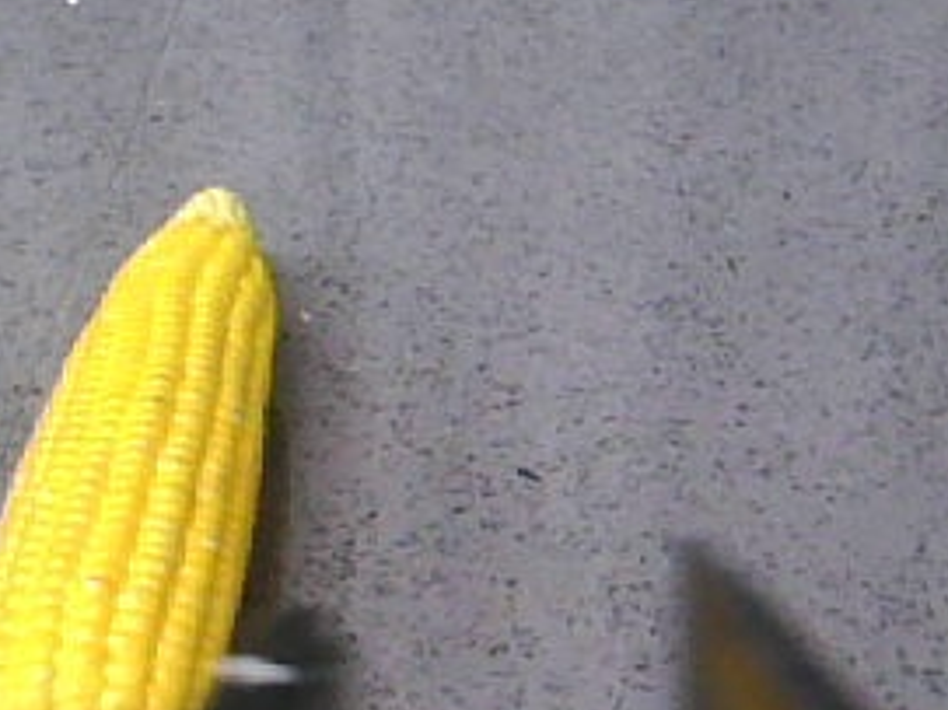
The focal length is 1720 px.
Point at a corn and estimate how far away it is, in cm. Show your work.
Pixel: (99, 617)
Edges: (17, 479), (246, 565)
Size in the image = √((246 - 17)² + (565 - 479)²) = 245 px
True size ≈ 4.7 cm
Depth = focal length × true size / size in the image = 1720 × 4.7 / 245 = 33.0 cm
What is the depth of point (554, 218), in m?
0.477
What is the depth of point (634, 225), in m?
0.474
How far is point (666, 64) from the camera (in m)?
0.545
